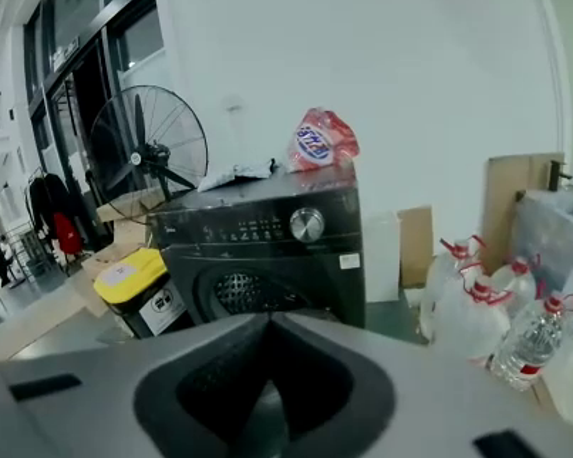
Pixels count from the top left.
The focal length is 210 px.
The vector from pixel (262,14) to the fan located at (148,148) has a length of ninety-eight centimetres.
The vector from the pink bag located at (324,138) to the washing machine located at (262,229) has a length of thirty-six centimetres.
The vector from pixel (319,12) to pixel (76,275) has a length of three hundred sixty-five centimetres.
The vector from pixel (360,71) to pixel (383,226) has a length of seventy-eight centimetres.
